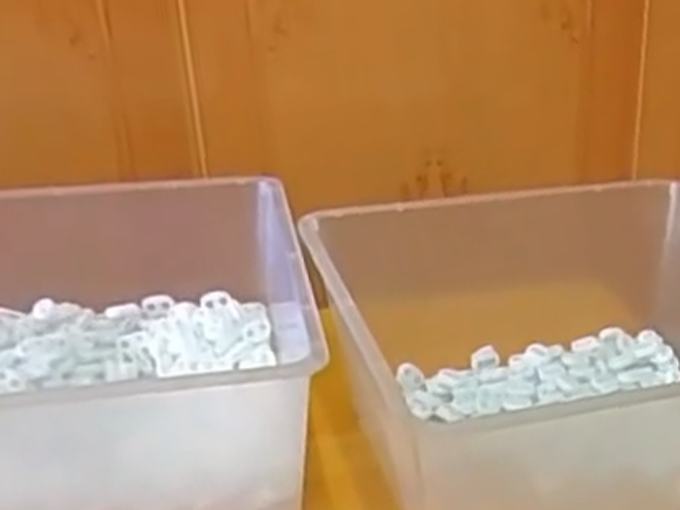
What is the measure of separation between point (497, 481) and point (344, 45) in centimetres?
47.6

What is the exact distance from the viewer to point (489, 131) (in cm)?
105.2

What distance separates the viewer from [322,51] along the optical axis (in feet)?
3.287

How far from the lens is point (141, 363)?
79.2cm

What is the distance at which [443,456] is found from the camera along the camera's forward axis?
0.689m

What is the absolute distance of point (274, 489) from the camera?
60.3cm

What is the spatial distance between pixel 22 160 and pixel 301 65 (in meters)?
0.251

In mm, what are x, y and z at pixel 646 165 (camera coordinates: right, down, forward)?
(320, -97, 1101)

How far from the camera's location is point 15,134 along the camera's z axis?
1.012 m

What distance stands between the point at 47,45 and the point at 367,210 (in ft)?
1.212

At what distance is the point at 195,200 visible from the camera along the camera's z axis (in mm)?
808

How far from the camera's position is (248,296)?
2.680ft

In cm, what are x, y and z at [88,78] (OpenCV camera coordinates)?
(-20.2, -14.5, 99.7)

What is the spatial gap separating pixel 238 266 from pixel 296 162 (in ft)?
0.797

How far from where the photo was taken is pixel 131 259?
0.818 metres

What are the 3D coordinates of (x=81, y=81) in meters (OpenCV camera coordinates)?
(-0.207, -0.142, 0.998)
